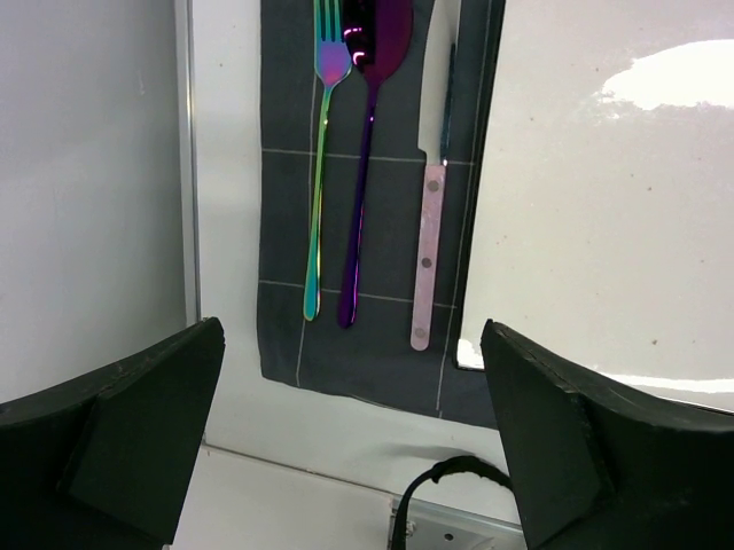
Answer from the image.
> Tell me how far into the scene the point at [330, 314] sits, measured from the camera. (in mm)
Somewhere near 307 mm.
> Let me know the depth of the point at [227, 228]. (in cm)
Maybe 31.4 cm.
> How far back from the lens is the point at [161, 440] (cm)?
Roughly 10.6 cm from the viewpoint.
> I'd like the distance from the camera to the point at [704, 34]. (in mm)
Roughly 211 mm.
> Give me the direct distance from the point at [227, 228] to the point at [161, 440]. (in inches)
The distance is about 8.9 in.
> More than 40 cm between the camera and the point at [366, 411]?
No.
